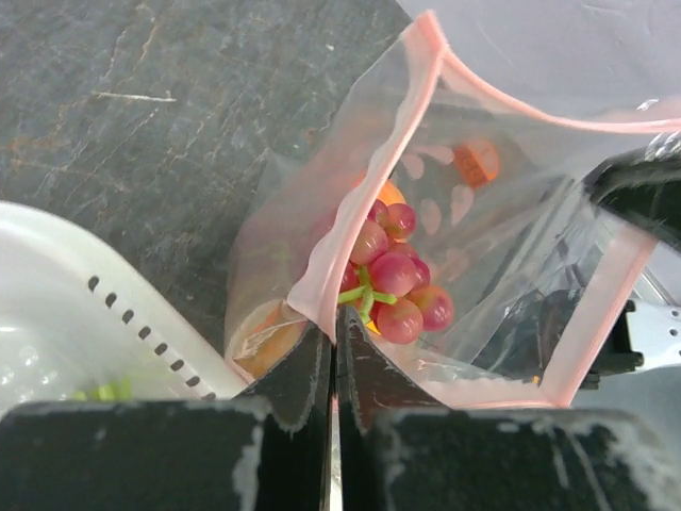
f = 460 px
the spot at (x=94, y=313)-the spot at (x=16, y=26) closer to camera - The spot at (x=94, y=313)
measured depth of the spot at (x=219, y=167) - 43.0 cm
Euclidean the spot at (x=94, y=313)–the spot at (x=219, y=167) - 21.1 cm
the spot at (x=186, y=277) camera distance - 39.0 cm
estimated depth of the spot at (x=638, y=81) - 53.8 cm
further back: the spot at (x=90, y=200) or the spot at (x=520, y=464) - The spot at (x=90, y=200)
